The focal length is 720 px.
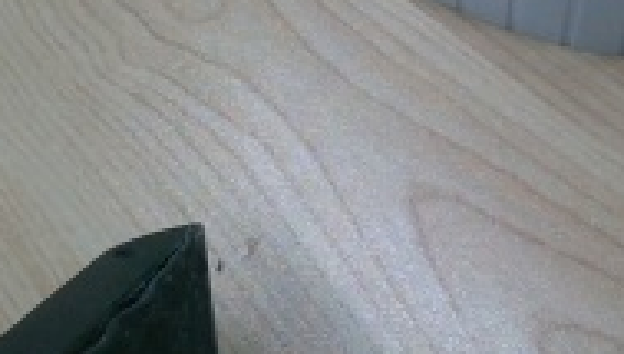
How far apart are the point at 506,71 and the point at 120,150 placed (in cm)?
6.5

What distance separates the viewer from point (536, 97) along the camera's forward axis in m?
0.12

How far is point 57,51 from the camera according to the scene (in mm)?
140

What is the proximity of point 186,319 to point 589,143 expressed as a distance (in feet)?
0.22

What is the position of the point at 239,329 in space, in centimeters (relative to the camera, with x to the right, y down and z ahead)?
(-1.0, 2.2, 10.5)

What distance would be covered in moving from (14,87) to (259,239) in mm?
55

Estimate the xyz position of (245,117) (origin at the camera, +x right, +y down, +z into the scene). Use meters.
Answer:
(-0.010, -0.010, 0.125)

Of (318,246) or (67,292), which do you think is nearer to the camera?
(67,292)

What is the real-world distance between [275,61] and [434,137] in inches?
1.27

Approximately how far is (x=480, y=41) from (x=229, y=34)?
45 mm

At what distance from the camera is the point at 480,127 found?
0.12 metres

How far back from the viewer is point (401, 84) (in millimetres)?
123

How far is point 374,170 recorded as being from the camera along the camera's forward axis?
0.12 m

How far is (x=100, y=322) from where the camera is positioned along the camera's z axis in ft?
0.23

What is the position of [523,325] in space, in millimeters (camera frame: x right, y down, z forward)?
(30, 21, 97)

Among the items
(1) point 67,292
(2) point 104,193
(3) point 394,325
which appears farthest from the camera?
(2) point 104,193

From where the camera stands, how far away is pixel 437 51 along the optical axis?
125 mm

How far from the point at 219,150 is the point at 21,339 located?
58 mm

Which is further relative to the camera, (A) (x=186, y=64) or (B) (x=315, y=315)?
(A) (x=186, y=64)

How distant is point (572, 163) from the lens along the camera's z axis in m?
0.11

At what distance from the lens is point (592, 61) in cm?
11.8

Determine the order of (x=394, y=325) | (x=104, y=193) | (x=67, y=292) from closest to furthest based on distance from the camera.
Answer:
(x=67, y=292)
(x=394, y=325)
(x=104, y=193)

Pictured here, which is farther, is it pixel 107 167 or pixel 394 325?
pixel 107 167
